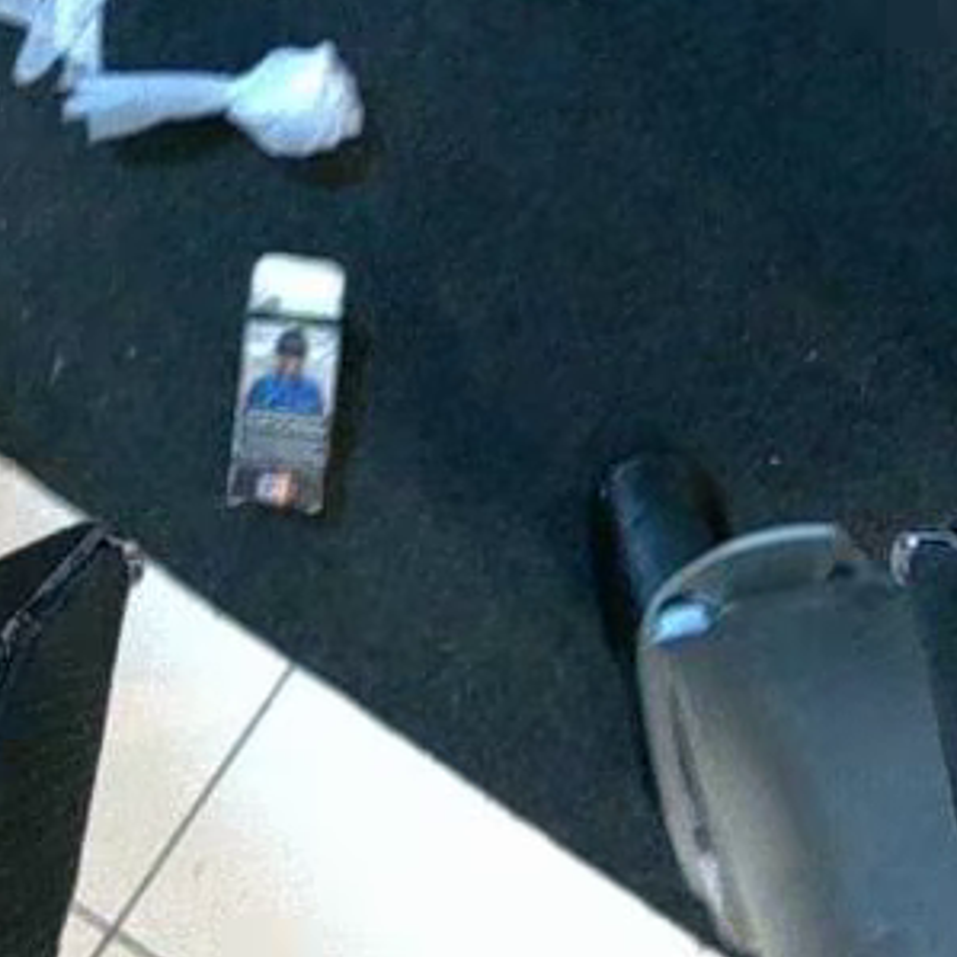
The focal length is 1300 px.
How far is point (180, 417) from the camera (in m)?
0.66
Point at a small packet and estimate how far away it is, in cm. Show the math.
Location: (292, 292)
Opposite edges: (274, 506), (301, 258)
Size in the image = √((301 - 274)² + (506 - 258)²) = 249 px
Actual size ≈ 12.4 cm
Depth = focal length × actual size / size in the image = 1300 × 12.4 / 249 = 64.7 cm
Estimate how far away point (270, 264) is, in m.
0.65
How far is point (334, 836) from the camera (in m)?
0.68
